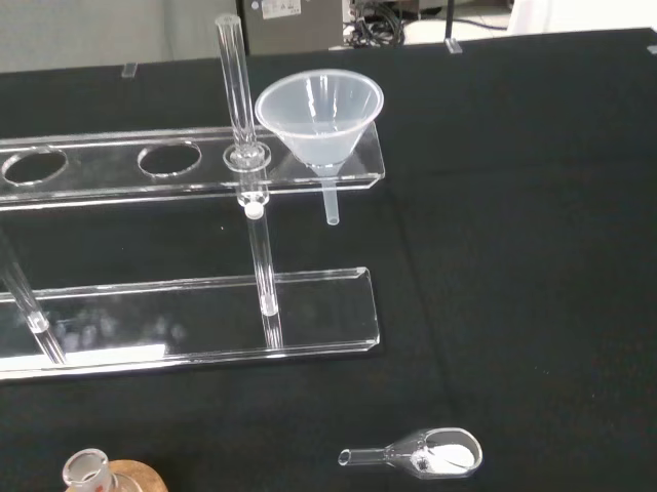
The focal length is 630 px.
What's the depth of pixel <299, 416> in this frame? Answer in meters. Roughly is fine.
0.51 meters

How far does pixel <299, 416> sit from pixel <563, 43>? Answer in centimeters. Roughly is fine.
77 centimeters

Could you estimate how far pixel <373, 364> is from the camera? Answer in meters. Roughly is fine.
0.55 meters

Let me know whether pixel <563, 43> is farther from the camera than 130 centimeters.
no

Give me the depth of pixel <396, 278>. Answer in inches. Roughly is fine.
24 inches

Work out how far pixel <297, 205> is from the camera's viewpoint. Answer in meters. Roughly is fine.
0.71 meters

